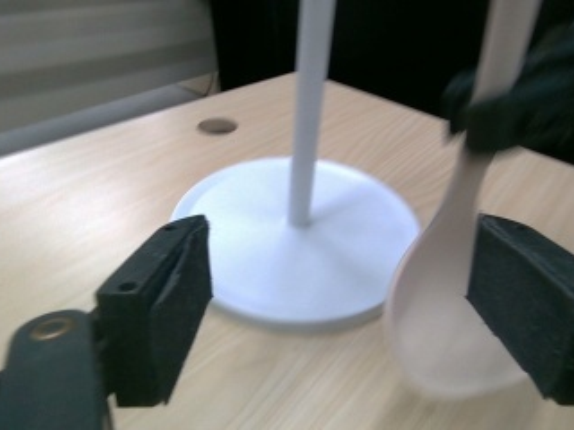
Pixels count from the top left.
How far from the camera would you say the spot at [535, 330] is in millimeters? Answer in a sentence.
It's roughly 73 millimeters from the lens.
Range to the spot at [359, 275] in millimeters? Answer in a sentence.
The depth is 276 millimeters.
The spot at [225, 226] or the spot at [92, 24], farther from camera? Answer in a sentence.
The more distant is the spot at [92, 24].
